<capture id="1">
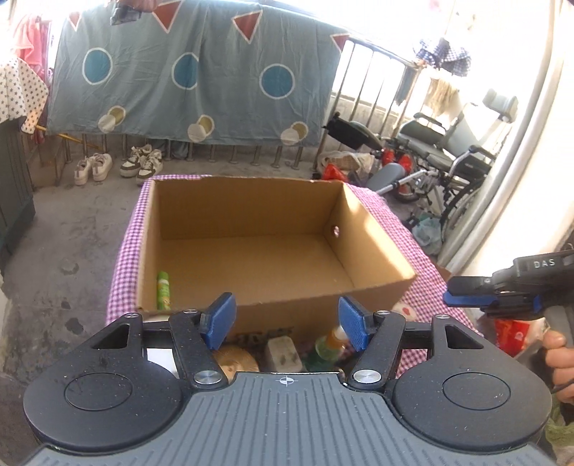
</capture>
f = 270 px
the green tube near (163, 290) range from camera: 30 cm
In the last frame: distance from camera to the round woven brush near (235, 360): 23 cm
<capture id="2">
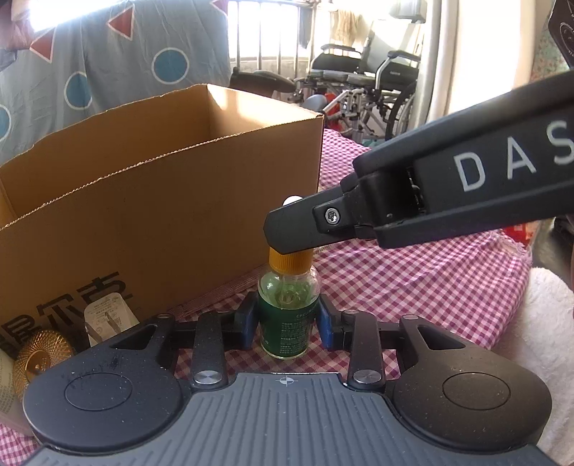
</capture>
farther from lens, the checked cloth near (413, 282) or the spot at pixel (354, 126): the spot at pixel (354, 126)
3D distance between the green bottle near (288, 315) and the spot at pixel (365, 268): 11 cm
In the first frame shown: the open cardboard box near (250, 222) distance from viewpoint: 42 cm
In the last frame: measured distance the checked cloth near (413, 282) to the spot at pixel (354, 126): 106 cm
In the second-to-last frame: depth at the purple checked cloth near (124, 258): 33 cm
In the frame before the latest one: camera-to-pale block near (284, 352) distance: 25 cm
